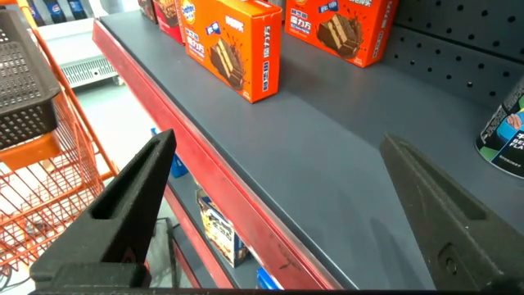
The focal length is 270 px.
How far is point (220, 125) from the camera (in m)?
0.313
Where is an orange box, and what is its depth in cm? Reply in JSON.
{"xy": [345, 25], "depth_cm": 41.1}
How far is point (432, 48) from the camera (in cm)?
36.8
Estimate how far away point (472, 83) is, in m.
0.349
